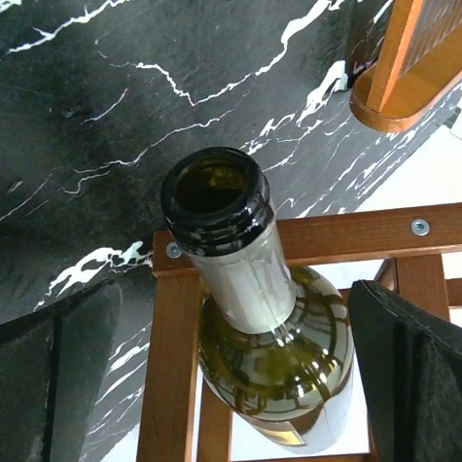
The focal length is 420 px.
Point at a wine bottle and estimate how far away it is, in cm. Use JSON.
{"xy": [275, 331], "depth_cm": 15.9}
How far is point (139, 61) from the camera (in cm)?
12.2
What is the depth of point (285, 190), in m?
0.27
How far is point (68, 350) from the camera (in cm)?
10.6
